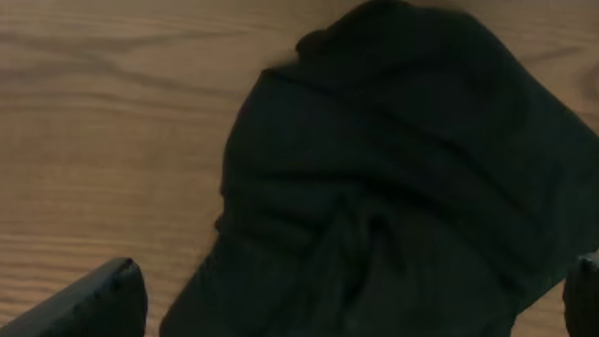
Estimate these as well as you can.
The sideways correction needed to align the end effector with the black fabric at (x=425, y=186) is 0.06 m right.
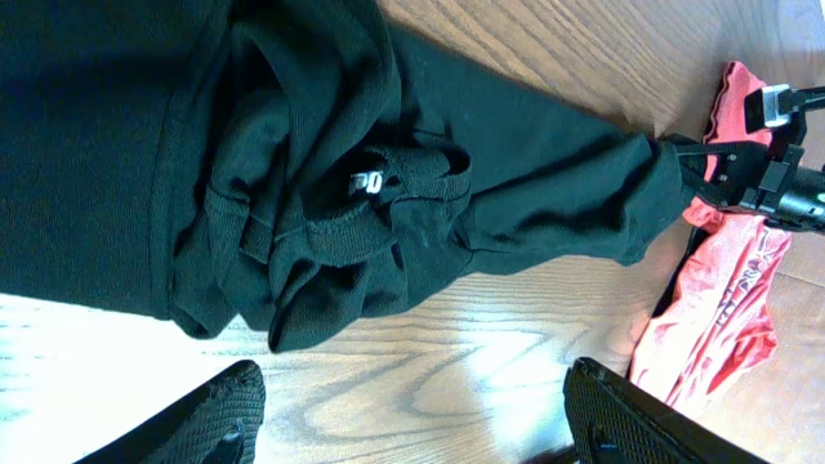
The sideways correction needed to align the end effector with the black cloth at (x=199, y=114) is 0.09 m left.
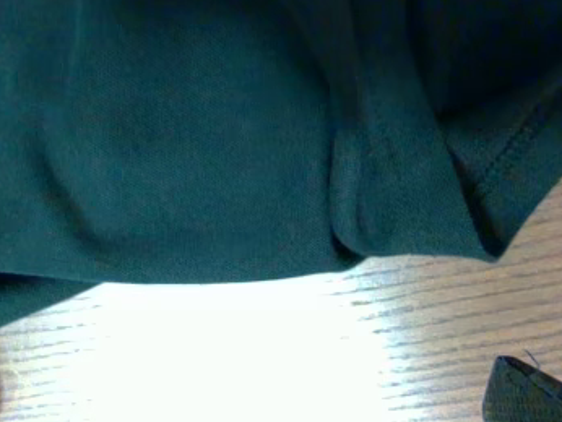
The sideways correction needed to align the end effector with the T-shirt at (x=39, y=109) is 0.06 m left.
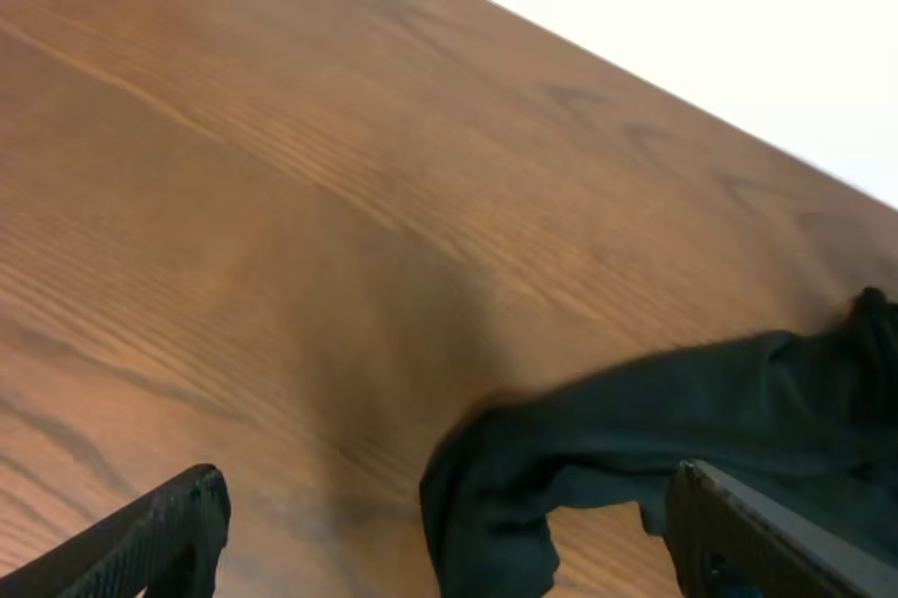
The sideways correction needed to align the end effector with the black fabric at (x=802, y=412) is 0.27 m right.
